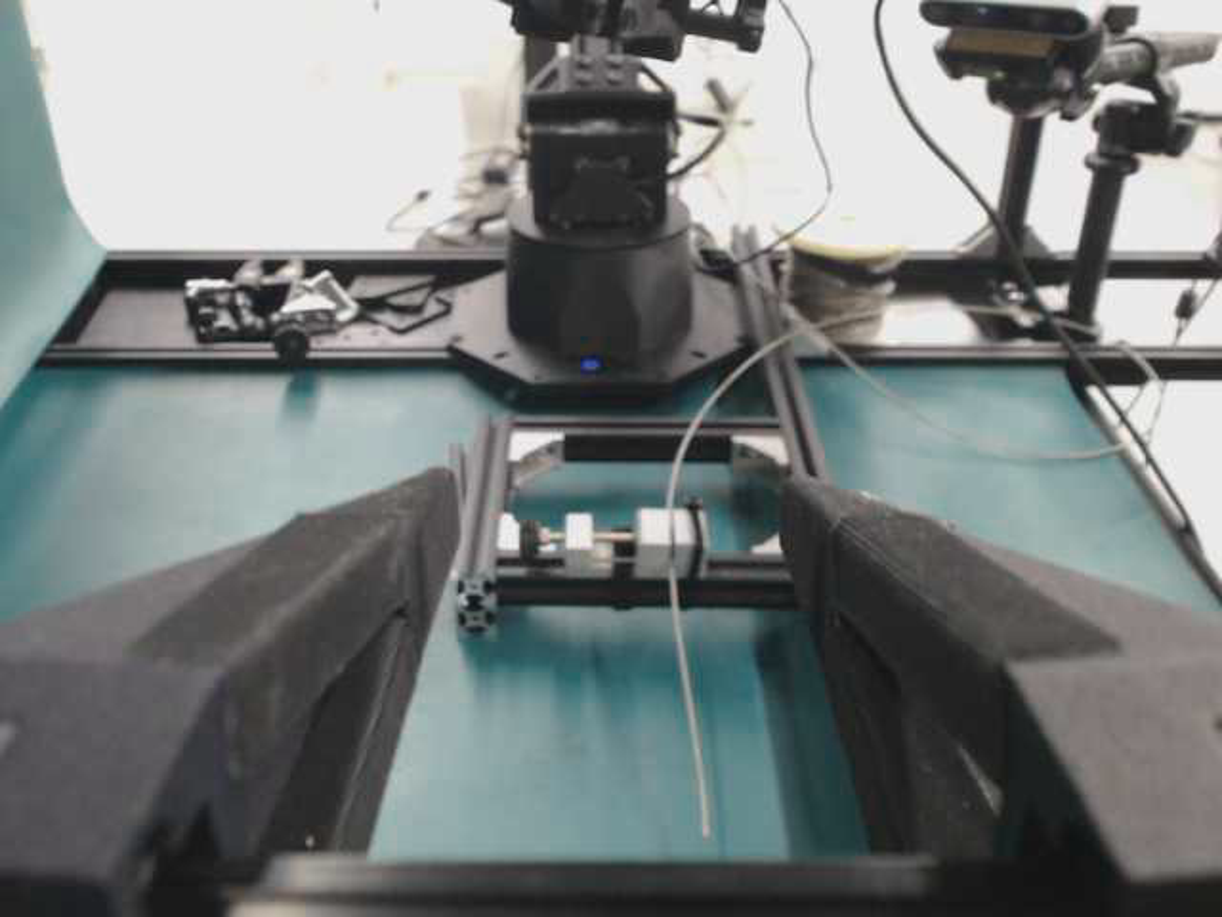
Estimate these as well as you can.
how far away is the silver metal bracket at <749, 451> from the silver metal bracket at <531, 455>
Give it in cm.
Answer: 12.0 cm
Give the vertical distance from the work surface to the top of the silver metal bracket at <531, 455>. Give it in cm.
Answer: 2.8 cm
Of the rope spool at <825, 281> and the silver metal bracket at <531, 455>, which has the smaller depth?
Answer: the silver metal bracket
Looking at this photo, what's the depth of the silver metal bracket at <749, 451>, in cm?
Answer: 67.2 cm
